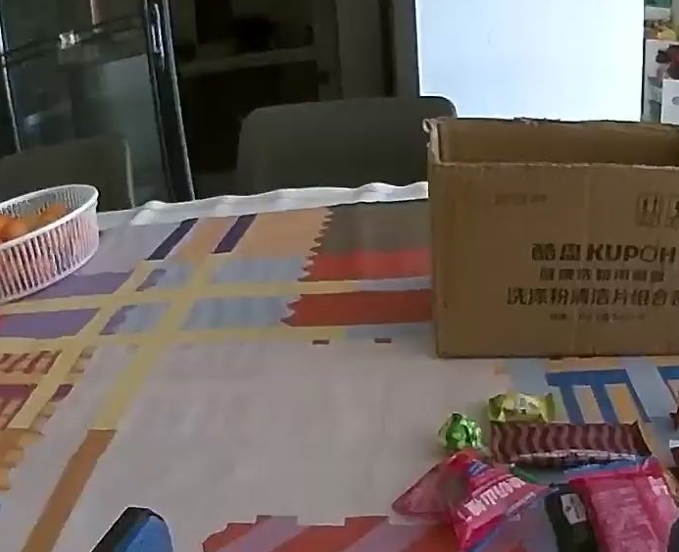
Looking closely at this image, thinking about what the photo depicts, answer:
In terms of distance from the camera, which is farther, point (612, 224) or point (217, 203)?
point (217, 203)

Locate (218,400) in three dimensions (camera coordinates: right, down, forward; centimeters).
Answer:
(-8.8, 8.8, 42.2)

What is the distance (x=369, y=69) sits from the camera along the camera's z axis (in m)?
1.672

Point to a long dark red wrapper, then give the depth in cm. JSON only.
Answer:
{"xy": [568, 443], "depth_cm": 31.9}

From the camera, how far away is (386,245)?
0.651 metres

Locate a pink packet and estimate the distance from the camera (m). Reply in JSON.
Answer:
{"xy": [627, 526], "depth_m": 0.242}

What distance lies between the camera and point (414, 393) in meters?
0.404

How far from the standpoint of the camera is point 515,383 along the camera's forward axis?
400mm

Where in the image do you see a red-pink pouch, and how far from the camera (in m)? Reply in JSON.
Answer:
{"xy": [475, 493], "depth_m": 0.273}

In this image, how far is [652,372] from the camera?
15.32 inches

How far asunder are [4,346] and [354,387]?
377 mm

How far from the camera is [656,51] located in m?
3.343

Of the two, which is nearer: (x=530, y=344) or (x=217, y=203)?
(x=530, y=344)

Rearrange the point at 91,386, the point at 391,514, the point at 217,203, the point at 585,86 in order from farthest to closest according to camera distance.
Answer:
1. the point at 585,86
2. the point at 217,203
3. the point at 91,386
4. the point at 391,514

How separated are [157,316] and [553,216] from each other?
1.224 ft

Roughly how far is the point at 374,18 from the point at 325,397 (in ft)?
4.692

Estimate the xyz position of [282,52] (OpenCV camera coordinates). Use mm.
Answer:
(-314, -1154, 2965)

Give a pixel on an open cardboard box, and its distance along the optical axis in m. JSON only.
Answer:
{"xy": [588, 243], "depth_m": 0.374}

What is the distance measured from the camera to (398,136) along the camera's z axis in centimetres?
94.9

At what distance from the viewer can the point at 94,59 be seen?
1.733 metres

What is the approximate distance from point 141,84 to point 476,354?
5.369 feet
